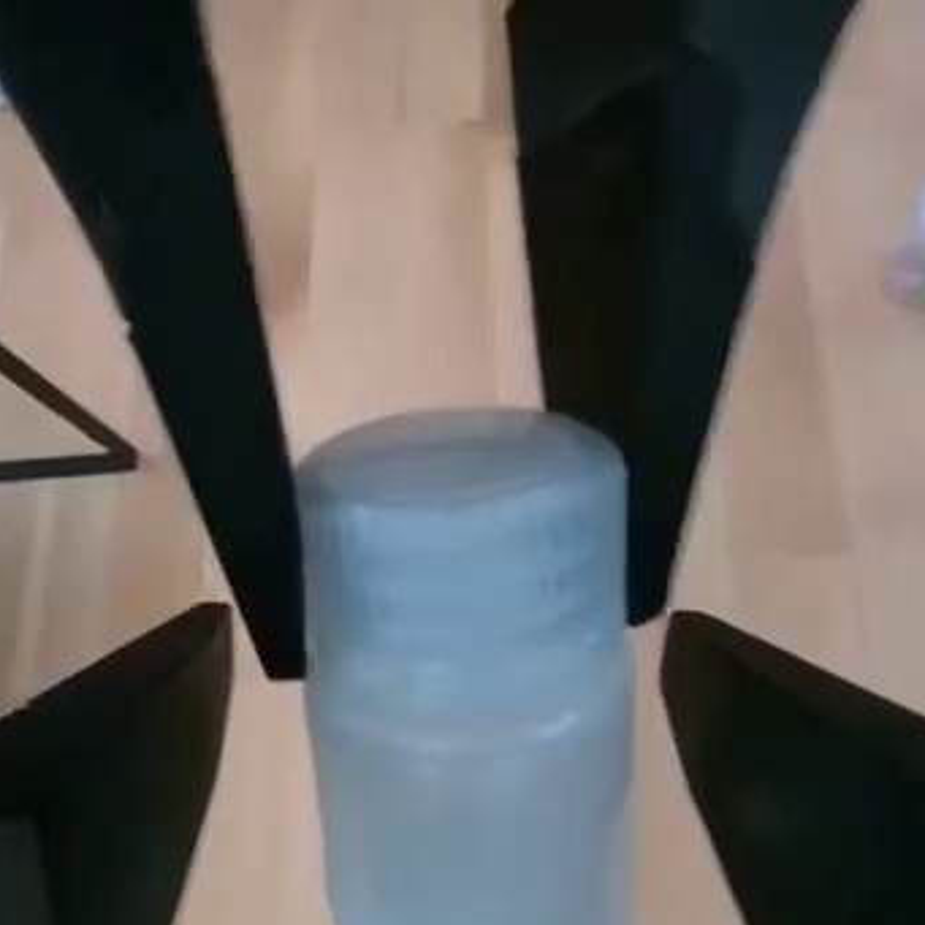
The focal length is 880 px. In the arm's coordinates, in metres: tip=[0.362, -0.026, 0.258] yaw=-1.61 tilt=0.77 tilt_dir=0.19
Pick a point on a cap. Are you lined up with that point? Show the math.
Cap: at (462, 503)
Where the gripper would land if lowered vertically: (452, 649)
Offset right in the picture ~ 0.006 m
Offset up in the picture ~ 0.002 m
Picture right, in the arm's axes = (cos(yaw), sin(yaw)) = (cos(-1.61), sin(-1.61)) = (-0.039, -0.999)
Picture up, in the arm's axes = (-sin(yaw), cos(yaw)) = (0.999, -0.039)
Move = offset right * picture right + offset up * picture up = 0.006 * (-0.039, -0.999) + 0.002 * (0.999, -0.039) = (0.002, -0.006) m
New position = tip + move = (0.362, -0.026) + (0.002, -0.006) = (0.364, -0.032) m
Length of the move = sqrt(0.002**2 + (-0.006)**2) = 0.006 m
Lined up (within 0.02 m)? 0.006 < 0.02, so yes
